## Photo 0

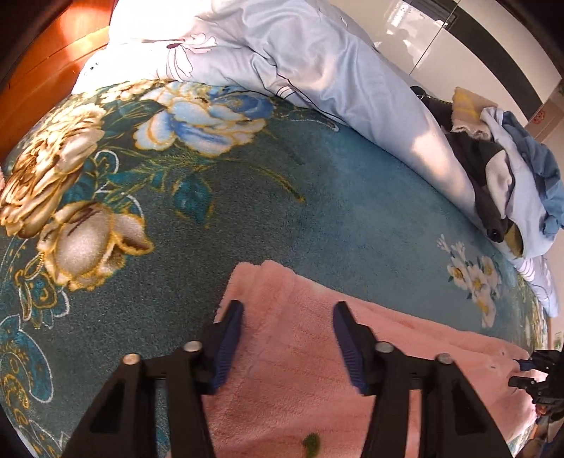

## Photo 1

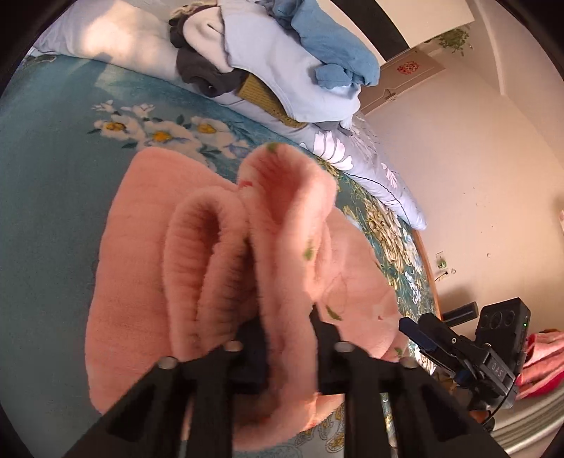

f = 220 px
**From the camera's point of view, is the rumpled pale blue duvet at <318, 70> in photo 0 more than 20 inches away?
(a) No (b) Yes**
a

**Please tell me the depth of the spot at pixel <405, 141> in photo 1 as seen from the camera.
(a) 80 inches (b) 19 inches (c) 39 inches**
a

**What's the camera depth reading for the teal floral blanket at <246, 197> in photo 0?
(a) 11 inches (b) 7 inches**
b

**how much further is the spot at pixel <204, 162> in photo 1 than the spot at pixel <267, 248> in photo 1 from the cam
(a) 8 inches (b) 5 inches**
b

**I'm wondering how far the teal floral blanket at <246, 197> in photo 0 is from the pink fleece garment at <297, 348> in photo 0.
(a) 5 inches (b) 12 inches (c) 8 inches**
a

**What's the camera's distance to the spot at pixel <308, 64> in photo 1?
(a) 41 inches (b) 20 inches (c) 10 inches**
c

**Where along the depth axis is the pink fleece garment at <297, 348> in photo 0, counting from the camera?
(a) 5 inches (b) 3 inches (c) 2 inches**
a

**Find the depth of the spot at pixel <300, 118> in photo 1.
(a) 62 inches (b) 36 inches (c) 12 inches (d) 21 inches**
c

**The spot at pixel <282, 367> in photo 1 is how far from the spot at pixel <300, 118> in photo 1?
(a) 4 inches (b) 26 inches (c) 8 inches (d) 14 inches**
d

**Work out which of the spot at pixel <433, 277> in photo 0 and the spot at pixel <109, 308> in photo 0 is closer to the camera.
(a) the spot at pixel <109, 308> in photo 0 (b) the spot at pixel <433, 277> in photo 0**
a

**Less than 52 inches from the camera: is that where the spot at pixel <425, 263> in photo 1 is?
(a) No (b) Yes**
b

